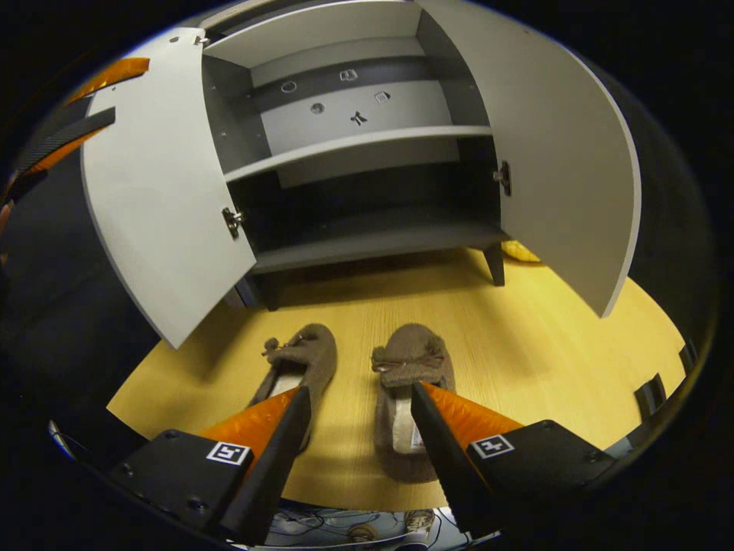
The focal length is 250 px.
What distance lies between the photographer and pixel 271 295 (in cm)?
51.2

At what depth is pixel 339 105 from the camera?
49.5 cm

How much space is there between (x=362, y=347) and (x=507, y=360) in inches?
8.92

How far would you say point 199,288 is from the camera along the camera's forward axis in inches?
11.52

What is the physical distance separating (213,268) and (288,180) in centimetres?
42.1

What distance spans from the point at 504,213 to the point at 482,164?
0.138 m

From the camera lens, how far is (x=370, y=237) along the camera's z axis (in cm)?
45.5

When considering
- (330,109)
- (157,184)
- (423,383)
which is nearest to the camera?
(423,383)

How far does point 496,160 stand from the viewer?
1.049 feet

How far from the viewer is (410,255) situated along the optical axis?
640mm

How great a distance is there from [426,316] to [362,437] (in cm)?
25.2

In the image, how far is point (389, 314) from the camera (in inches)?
17.36

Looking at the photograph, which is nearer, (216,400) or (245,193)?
(216,400)

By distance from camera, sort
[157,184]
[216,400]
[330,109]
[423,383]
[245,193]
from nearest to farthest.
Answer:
1. [423,383]
2. [157,184]
3. [216,400]
4. [245,193]
5. [330,109]

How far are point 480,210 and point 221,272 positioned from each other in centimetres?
53.4

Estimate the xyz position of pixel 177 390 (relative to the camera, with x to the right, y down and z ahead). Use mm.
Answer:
(-359, 249, 308)

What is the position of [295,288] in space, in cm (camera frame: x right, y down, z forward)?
(-17.7, 3.5, 58.9)

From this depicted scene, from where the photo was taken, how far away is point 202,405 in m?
0.281

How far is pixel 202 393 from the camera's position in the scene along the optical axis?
30.5cm

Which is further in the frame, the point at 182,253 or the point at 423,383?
the point at 182,253

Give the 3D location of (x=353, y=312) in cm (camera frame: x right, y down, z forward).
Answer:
(-2.5, 8.1, 46.5)

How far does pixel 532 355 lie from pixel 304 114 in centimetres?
77.7

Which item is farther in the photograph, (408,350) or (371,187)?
(371,187)
